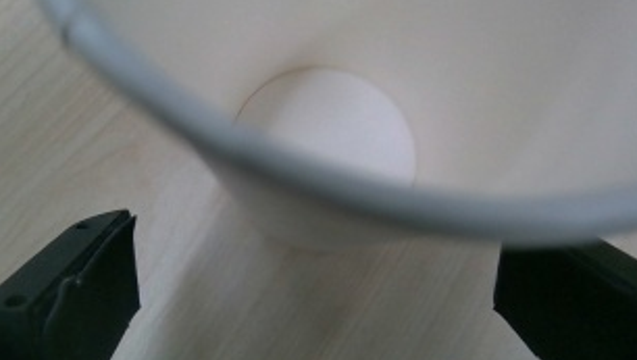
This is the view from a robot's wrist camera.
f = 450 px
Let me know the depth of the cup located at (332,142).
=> 150 mm.
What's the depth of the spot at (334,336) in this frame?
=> 137 mm.
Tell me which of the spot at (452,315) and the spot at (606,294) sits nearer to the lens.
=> The spot at (606,294).
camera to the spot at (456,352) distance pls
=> 141 mm.
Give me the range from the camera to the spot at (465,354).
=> 141 mm.
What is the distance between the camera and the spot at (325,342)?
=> 136 mm.
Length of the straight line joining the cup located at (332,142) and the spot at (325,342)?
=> 63 mm.
